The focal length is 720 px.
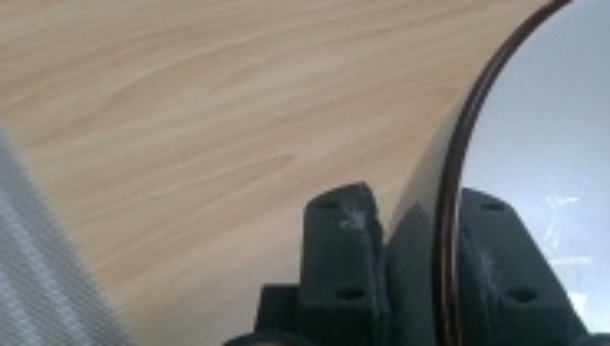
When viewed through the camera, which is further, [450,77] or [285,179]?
[450,77]

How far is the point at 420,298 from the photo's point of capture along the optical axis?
85mm

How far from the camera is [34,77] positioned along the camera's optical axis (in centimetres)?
29.8

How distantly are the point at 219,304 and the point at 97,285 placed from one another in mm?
41

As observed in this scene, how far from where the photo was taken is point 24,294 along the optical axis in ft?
0.76

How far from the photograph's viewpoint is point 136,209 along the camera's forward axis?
263mm

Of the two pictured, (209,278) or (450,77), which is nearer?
(209,278)

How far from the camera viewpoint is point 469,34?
0.38 meters

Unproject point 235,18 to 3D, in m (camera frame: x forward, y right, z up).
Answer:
(0.349, -0.032, 0.073)

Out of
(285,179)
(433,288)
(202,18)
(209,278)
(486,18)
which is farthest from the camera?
(486,18)

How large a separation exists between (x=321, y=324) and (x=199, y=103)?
9.26 inches

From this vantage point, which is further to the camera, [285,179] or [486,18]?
[486,18]

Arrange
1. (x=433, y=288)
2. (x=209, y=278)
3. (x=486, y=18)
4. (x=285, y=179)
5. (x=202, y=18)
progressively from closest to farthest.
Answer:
(x=433, y=288) → (x=209, y=278) → (x=285, y=179) → (x=202, y=18) → (x=486, y=18)

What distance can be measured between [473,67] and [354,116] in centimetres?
8.0

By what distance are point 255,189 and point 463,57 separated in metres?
0.15

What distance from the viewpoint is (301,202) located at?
28.0cm

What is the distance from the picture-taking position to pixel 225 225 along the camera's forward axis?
0.870 ft

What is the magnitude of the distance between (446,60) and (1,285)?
0.23m

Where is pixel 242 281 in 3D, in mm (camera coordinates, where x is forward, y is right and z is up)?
(250, -22, -38)

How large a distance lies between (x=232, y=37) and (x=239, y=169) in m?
0.08

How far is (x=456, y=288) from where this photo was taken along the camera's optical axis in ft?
0.27

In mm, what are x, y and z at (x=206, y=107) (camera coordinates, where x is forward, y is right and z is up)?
(305, -41, 27)

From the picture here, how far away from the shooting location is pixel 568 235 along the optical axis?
0.549 feet
